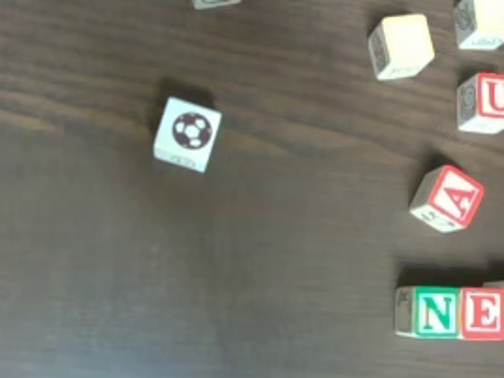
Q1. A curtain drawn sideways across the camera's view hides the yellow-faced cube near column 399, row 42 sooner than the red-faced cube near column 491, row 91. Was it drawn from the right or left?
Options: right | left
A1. left

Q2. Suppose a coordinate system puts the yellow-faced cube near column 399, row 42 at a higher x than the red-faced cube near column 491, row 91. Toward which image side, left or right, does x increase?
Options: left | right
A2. left

